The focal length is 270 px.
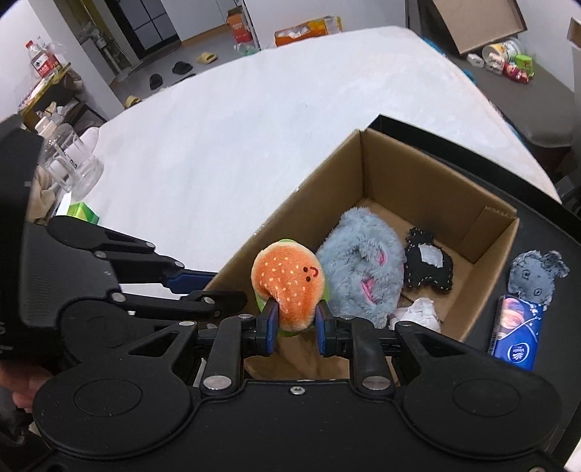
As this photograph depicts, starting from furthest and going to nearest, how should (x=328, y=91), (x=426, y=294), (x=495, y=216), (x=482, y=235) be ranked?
1. (x=328, y=91)
2. (x=426, y=294)
3. (x=482, y=235)
4. (x=495, y=216)

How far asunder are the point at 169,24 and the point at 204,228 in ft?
10.719

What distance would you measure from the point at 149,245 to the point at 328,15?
61.56 inches

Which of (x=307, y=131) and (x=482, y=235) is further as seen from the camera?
(x=307, y=131)

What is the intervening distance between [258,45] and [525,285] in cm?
177.4

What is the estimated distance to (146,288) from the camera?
0.313 metres

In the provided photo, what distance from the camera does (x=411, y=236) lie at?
24.9 centimetres

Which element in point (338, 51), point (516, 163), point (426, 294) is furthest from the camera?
point (338, 51)

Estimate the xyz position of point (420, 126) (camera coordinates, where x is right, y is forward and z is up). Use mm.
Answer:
(175, 336, 163)

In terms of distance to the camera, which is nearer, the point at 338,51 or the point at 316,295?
the point at 316,295

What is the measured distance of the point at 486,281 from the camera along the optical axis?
153 millimetres

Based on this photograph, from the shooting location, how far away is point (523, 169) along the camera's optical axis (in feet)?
0.849

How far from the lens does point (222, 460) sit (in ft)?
0.112

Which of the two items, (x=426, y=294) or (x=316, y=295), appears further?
(x=426, y=294)

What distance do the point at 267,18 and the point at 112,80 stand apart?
2257 mm

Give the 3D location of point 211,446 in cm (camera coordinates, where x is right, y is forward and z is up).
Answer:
(-1.6, 3.7, -3.8)

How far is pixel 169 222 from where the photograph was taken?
13.96 inches

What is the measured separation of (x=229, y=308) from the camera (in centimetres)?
18.4

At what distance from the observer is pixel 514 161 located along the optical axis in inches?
10.60

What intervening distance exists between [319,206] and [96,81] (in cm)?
202.8

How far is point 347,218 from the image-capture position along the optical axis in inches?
8.59

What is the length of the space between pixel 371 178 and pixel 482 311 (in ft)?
0.577

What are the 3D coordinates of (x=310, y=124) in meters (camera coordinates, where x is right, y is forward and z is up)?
(0.018, 0.380, 0.172)
